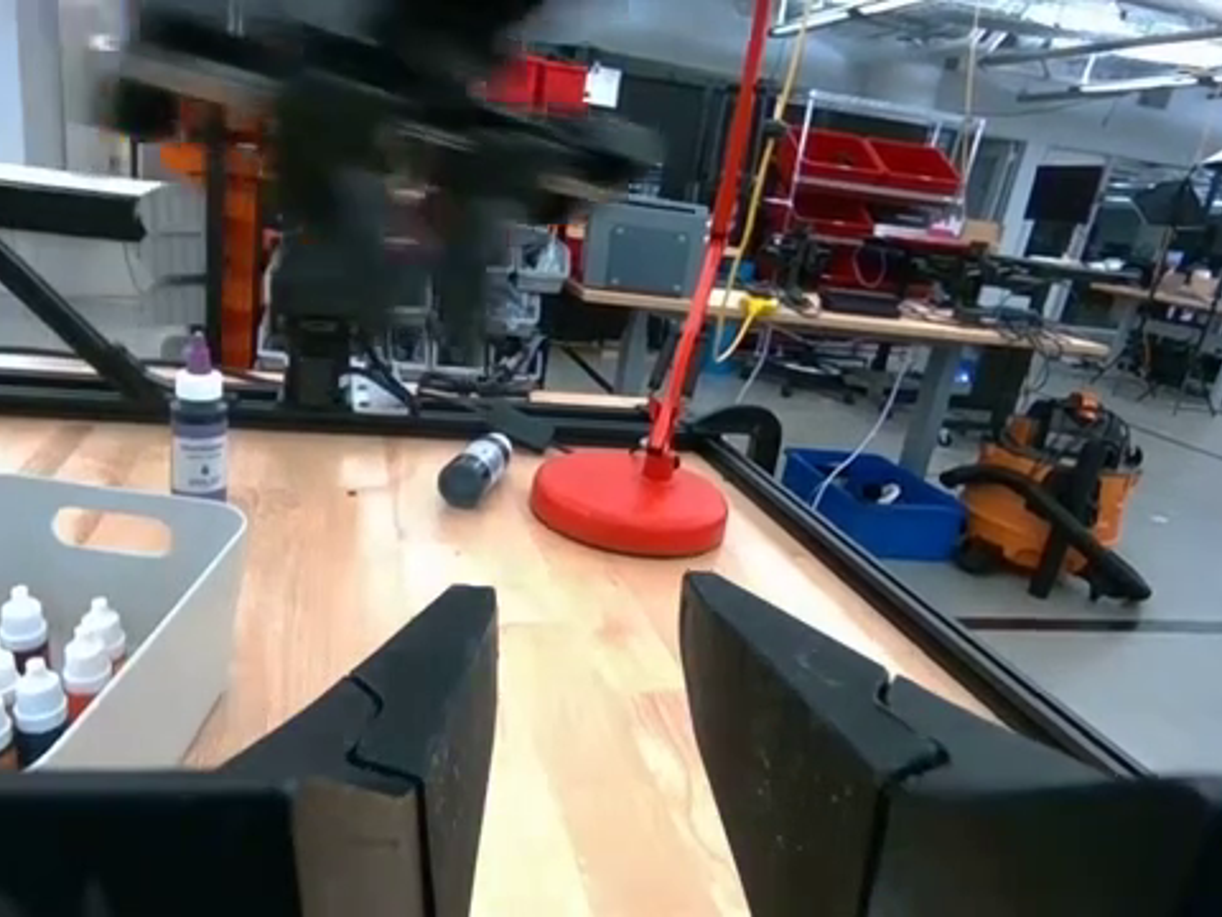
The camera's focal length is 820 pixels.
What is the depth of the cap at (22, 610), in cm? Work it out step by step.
Actual size: about 2.6 cm
Opposite edges: (22, 587), (22, 650)
Apparent size = 650 - 587 = 63 px
Distance = focal length * actual size / apparent size = 820 * 2.6 / 63 = 33.8 cm
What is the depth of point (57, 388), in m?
0.684
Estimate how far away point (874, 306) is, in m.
2.783
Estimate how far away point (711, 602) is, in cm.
9.3
